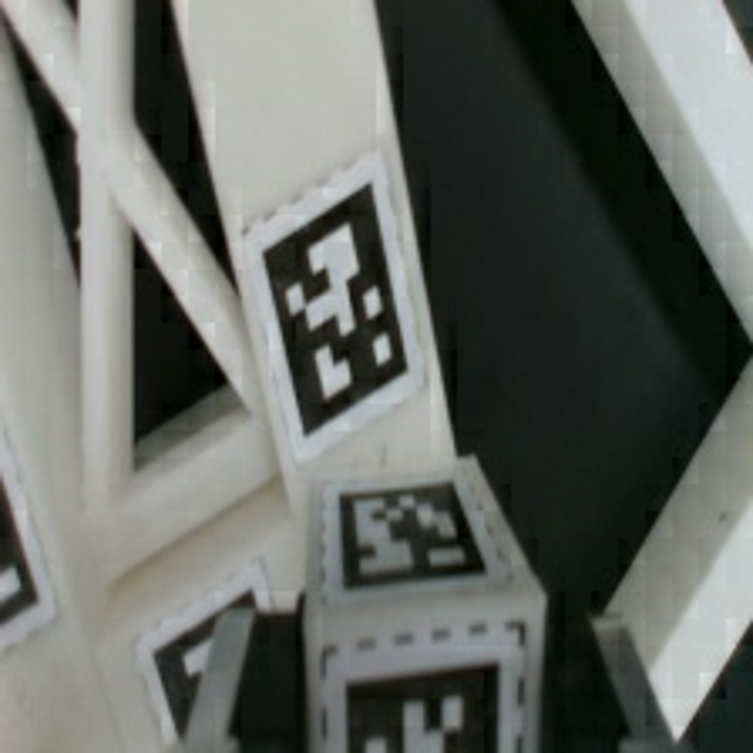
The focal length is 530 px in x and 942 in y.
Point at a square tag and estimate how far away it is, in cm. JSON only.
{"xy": [327, 270], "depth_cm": 10.3}
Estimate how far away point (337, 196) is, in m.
0.10
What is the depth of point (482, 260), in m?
0.19
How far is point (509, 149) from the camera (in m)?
0.19
